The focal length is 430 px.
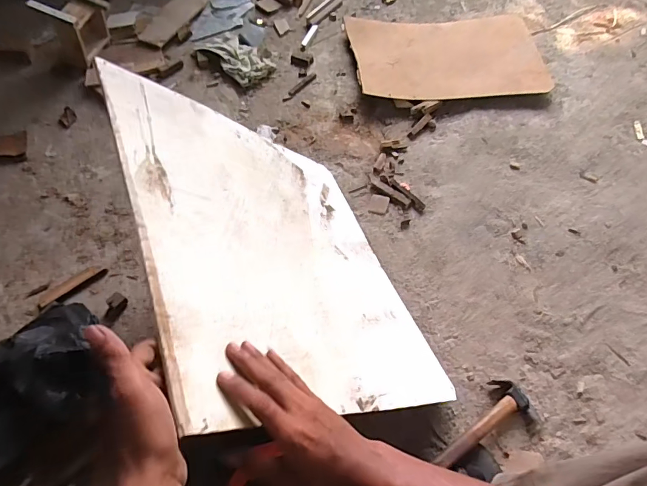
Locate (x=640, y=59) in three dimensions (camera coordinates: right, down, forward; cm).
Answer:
(90.7, -52.6, 123.5)

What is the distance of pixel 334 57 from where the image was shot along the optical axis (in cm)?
129.8

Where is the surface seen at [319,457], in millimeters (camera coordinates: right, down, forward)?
(-4, 194, 391)

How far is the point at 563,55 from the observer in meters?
1.270

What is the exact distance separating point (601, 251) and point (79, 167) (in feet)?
4.004

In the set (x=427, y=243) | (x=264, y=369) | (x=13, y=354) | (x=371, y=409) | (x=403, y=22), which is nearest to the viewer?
(x=264, y=369)

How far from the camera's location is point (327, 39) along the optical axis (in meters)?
1.338

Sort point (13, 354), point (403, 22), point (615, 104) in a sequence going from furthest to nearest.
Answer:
1. point (403, 22)
2. point (615, 104)
3. point (13, 354)

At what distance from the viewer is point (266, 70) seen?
1235mm

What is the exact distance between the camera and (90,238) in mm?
950

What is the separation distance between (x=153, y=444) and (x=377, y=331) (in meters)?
0.440

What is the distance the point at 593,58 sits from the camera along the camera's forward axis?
4.124 feet

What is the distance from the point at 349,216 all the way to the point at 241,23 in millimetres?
809

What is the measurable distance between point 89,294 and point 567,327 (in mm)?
955

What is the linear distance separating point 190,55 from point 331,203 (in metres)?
0.690

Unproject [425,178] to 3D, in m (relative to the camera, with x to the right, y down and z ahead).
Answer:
(0.248, -0.158, 1.053)

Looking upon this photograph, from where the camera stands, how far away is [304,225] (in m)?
0.767

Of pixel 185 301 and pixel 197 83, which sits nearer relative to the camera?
pixel 185 301

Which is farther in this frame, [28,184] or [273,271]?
[28,184]

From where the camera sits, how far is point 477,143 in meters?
1.108

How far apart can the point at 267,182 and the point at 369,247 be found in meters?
0.277

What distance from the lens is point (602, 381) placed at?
0.799 m
